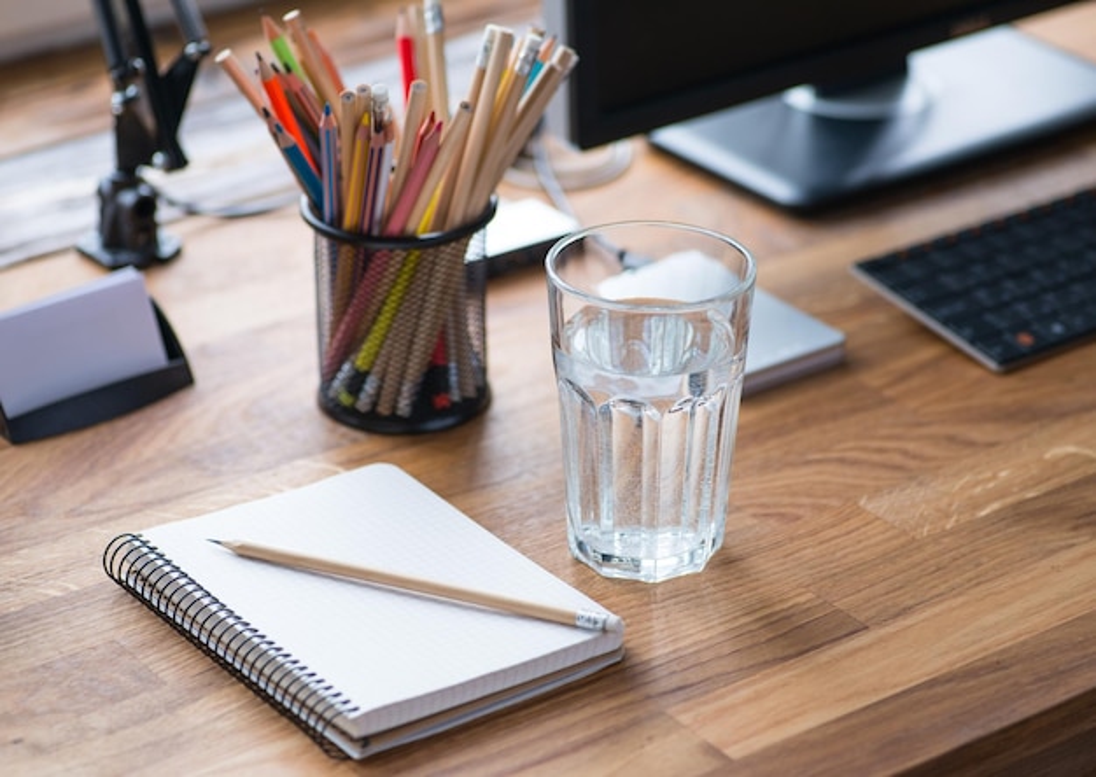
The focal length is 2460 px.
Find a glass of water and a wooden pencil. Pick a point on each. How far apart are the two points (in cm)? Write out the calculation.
Glass of water: pixel (648, 391), depth ≈ 98.1 cm
Wooden pencil: pixel (424, 585), depth ≈ 97.3 cm
Gap in the image plane ≈ 11.7 cm
Depth gap = 98.1 - 97.3 = 0.8 cm
Total distance = √(gap in the image plane² + depth gap²) = √(11.7² + 0.8²) = 11.7 cm
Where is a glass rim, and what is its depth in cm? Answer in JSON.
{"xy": [659, 303], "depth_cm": 98.5}
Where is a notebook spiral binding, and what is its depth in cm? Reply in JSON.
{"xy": [226, 637], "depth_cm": 95.5}
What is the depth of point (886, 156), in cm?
137.3
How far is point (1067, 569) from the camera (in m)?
1.013
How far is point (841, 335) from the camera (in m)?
1.173
